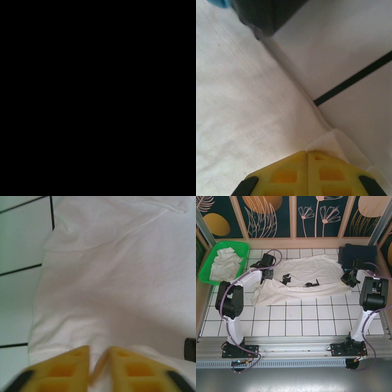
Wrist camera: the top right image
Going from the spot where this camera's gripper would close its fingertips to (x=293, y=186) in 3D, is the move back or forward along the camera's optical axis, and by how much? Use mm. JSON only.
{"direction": "back", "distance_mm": 35}

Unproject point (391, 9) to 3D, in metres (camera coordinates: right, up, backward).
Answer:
(0.043, 0.039, -0.068)

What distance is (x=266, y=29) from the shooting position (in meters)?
0.08

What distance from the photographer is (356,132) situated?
0.09 meters

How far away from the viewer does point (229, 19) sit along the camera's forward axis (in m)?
0.11

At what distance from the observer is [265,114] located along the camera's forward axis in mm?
110

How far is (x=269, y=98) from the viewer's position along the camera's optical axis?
0.11 metres

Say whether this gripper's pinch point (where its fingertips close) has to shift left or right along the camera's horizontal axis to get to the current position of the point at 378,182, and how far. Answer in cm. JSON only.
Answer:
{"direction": "right", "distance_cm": 3.8}

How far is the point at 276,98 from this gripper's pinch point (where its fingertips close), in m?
0.04

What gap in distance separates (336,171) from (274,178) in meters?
0.03

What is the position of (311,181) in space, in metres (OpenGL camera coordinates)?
(0.007, -0.031, -0.059)

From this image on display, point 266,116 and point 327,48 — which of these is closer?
point 327,48

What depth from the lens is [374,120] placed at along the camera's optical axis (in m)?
0.08

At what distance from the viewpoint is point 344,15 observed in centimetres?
7.7

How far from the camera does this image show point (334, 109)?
88 millimetres

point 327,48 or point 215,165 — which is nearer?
point 327,48

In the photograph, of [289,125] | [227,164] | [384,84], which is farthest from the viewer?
[227,164]

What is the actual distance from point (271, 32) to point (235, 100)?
61 mm

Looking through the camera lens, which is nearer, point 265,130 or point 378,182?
point 378,182

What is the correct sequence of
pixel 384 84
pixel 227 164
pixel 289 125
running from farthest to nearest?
pixel 227 164
pixel 289 125
pixel 384 84

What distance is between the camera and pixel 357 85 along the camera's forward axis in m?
0.08

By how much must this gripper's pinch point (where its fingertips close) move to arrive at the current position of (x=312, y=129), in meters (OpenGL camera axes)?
(0.003, 0.017, -0.004)

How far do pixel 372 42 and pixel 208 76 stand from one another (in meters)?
0.12

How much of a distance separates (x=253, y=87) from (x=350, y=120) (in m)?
0.07

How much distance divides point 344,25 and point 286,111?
5.8 cm

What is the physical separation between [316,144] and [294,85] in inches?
1.44

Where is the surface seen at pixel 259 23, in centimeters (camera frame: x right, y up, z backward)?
(-1.5, 3.3, -7.4)
